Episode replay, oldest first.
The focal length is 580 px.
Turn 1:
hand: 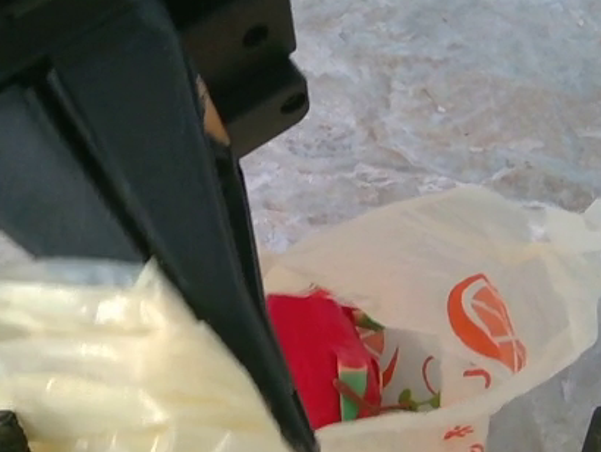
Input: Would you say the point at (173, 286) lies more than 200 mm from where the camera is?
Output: No.
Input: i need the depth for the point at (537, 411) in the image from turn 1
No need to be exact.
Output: The point at (537, 411) in the image from turn 1 sits about 377 mm away.
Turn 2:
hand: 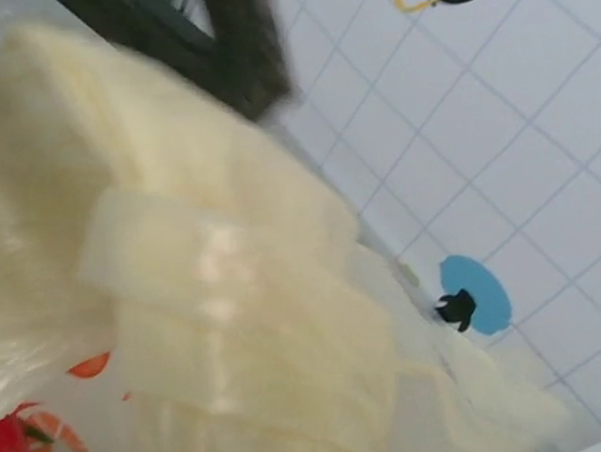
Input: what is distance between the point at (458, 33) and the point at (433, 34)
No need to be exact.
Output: Around 28 mm, point to point.
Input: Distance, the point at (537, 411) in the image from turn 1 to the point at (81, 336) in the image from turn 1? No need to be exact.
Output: Roughly 359 mm in a straight line.
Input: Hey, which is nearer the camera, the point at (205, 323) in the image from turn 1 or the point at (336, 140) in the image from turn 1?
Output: It's the point at (205, 323) in the image from turn 1.
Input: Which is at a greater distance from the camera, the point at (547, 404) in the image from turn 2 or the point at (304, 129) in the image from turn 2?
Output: Probably the point at (304, 129) in the image from turn 2.
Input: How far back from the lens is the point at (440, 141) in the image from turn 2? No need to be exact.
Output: Estimated at 584 mm.
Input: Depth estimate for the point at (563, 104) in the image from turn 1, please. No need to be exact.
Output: Roughly 503 mm.
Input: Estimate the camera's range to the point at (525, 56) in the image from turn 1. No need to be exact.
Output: Around 538 mm.
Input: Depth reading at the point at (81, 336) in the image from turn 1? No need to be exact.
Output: Estimated at 91 mm.
